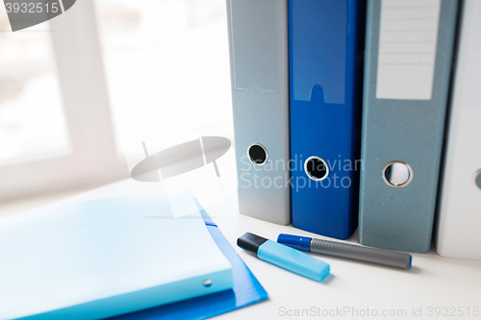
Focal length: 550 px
Q: Hey, how wide's the metal ring on binder at (x=397, y=184)? Use inches. Roughly is fine.
A: roughly 1 in
Q: how wide would u say the binder finger hole at (x=397, y=174) is
Use inches. Roughly is fine.
A: roughly 1 in
Q: Straight-line distance, the blue highlighter pen at (x=284, y=257) to the blue plastic folder at (x=211, y=301)? Use inches. Roughly is fine.
A: roughly 3 in
Q: Depth to the blue plastic folder at (x=211, y=301), please. Use inches. Roughly is fine.
A: roughly 19 in
